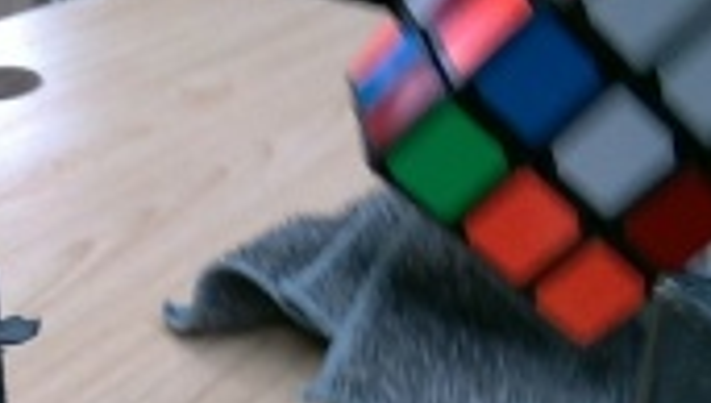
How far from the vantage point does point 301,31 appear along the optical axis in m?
0.58

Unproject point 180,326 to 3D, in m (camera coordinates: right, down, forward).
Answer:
(-0.061, 0.043, 0.308)

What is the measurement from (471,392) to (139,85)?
292 mm

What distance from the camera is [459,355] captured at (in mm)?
291

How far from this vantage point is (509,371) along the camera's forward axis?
0.29 m

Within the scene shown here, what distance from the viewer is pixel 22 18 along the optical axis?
57.3cm

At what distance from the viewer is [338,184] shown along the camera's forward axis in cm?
41.4

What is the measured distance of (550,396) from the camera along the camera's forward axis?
282 millimetres

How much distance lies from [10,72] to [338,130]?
0.19 meters

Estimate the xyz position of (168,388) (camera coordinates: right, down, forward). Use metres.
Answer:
(-0.060, 0.060, 0.282)

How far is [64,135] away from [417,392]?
0.803 ft

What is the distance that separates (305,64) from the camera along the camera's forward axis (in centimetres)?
53.9

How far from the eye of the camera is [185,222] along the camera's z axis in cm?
37.5

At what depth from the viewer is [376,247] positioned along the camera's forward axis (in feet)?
1.02

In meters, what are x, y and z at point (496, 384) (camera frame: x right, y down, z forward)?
(0.043, 0.057, 0.284)
